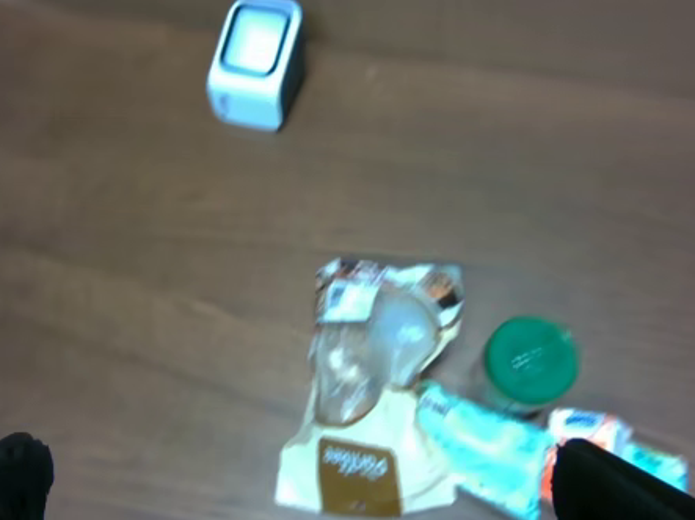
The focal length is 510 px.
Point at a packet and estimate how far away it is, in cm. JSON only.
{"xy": [494, 445], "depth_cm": 41.0}
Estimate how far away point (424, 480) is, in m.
0.395
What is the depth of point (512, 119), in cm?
56.4
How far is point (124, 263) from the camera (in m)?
0.567
